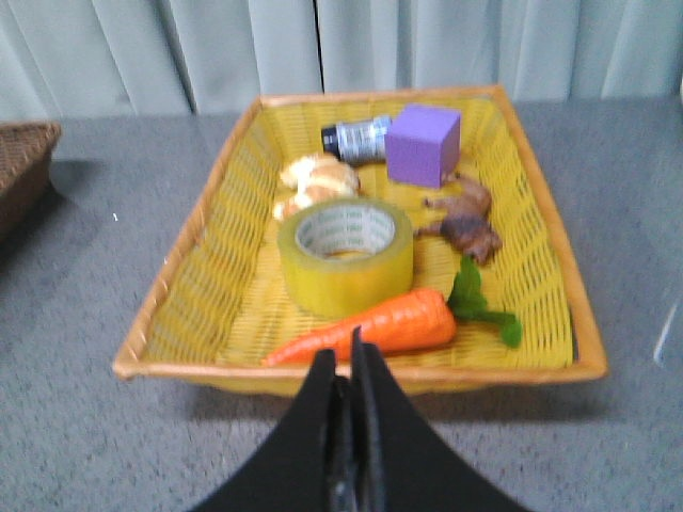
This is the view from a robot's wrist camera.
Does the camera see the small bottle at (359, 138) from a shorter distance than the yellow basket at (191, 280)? no
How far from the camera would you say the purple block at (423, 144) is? 50.7 centimetres
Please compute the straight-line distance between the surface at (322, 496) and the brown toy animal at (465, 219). 40.9 centimetres
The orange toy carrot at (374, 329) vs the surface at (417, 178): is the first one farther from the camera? no
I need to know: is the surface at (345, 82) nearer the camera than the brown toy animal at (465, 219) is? no
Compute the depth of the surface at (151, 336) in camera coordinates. 34.3 centimetres
